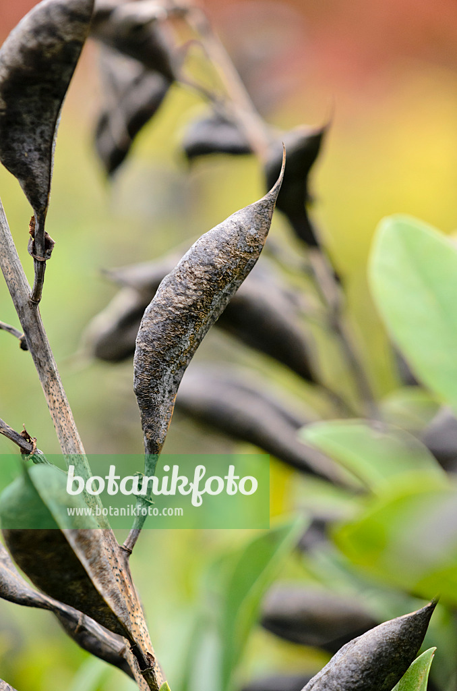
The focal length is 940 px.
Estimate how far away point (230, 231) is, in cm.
14.2
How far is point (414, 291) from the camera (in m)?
0.20
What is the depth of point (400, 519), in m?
0.20
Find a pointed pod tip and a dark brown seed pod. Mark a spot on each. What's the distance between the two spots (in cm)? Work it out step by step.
Pointed pod tip: pixel (278, 181), depth: about 14.1 cm
Dark brown seed pod: pixel (194, 309), depth: about 14.2 cm
Gap in the image plane: about 2.3 cm
Depth gap = 14.2 - 14.1 = 0.1 cm
Distance = sqrt(gap in the image plane^2 + depth gap^2) = sqrt(2.3^2 + 0.1^2) = 2.3 cm
